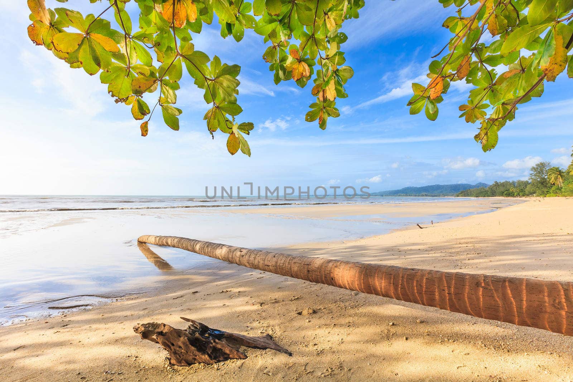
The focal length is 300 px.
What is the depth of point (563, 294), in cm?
109.2
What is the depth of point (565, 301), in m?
1.08
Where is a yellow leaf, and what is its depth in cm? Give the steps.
Location: (556, 59)
Opposite edges: (551, 80), (558, 29)
Apparent size = sqrt((558 - 551)^2 + (80 - 29)^2) = 51 px
Physical size: about 16.0 cm
Depth = focal length * physical size / apparent size = 300 * 16.0 / 51 = 94.1 cm
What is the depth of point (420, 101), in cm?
138.9
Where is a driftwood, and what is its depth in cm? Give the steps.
Location: (202, 342)
Opposite edges: (133, 330), (289, 352)
Apparent size = sqrt((289 - 133)^2 + (352 - 330)^2) = 158 px
Physical size: about 85.4 cm
Depth = focal length * physical size / apparent size = 300 * 85.4 / 158 = 162.2 cm
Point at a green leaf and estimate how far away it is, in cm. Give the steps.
Location: (522, 37)
Opposite edges: (500, 51), (548, 23)
Apparent size = sqrt((548 - 500)^2 + (51 - 23)^2) = 56 px
Physical size: about 17.9 cm
Depth = focal length * physical size / apparent size = 300 * 17.9 / 56 = 95.9 cm
